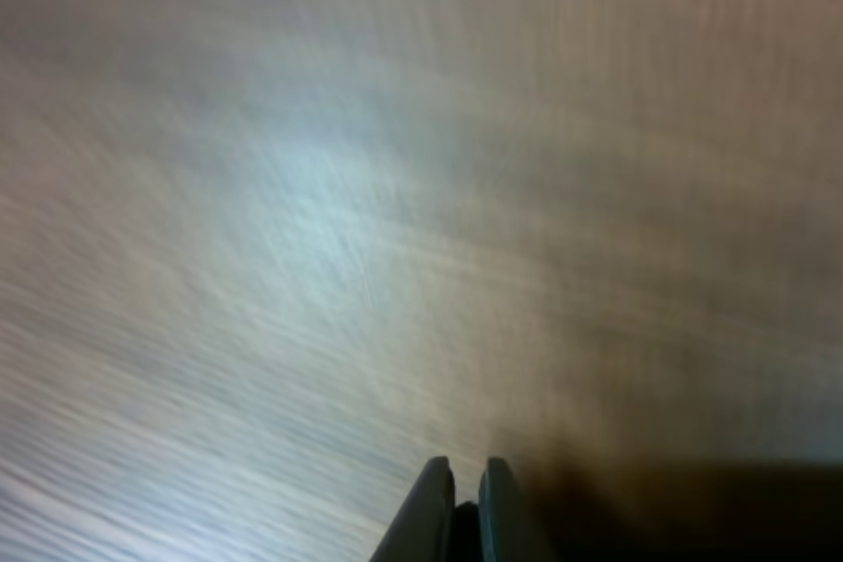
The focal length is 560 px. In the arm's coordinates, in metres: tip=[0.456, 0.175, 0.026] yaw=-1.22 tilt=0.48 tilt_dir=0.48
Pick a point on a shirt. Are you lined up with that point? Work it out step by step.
Shirt: pixel (779, 527)
Spot straight below the gripper: (479, 431)
Gap right in the picture: about 0.071 m
Gap up in the picture: about -0.021 m
Picture right, in the arm's axes = (cos(yaw), sin(yaw)) = (cos(-1.22), sin(-1.22)) = (0.344, -0.939)
Picture up, in the arm's axes = (-sin(yaw), cos(yaw)) = (0.939, 0.344)
Move = gap right * picture right + gap up * picture up = 0.071 * (0.344, -0.939) + (-0.021) * (0.939, 0.344) = (0.005, -0.074) m
Goal = tip + move = (0.456, 0.175) + (0.005, -0.074) = (0.461, 0.101) m
Length of the move = sqrt(0.005^2 + (-0.074)^2) = 0.074 m
Lined up (within 0.02 m)? 0.074 >= 0.02, so no
